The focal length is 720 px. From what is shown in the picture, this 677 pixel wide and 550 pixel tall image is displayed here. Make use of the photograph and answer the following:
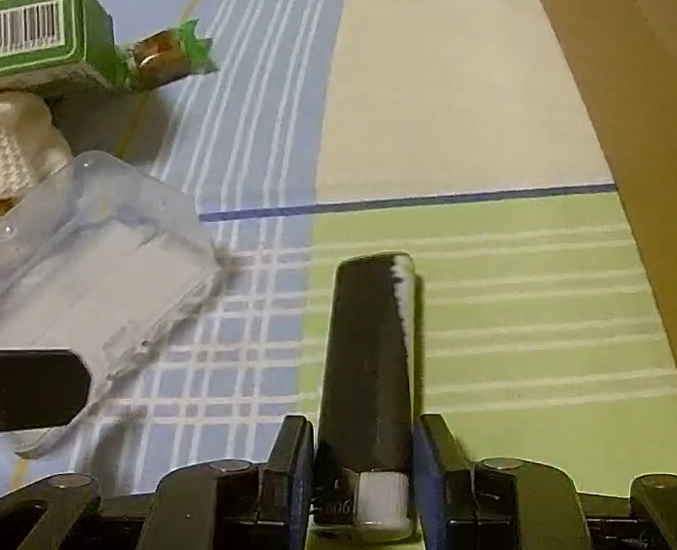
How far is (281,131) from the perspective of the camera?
0.255 metres

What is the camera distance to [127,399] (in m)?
0.190

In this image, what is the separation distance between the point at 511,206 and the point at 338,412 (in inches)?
3.91

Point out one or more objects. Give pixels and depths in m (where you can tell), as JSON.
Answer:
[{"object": "checked tablecloth", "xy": [442, 53], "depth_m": 0.275}, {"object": "clear plastic tray", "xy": [81, 267]}]

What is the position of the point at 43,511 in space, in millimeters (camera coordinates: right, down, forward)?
(-36, 29, 82)

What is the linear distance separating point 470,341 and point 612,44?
0.095 meters

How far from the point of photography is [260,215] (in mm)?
229

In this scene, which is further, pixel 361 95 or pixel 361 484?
pixel 361 95

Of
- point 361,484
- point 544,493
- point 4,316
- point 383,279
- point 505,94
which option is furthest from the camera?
point 505,94

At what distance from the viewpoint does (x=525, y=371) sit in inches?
7.08

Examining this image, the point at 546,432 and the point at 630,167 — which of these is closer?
the point at 546,432

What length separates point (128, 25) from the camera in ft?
1.070

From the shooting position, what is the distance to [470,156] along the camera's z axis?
0.768 feet

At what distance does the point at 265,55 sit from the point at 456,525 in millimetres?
236

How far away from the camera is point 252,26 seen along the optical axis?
1.012ft

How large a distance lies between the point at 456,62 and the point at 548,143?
5.8 cm

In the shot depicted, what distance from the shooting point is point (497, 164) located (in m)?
0.230

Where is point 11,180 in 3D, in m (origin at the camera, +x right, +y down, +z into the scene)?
(-0.105, -0.030, 0.216)
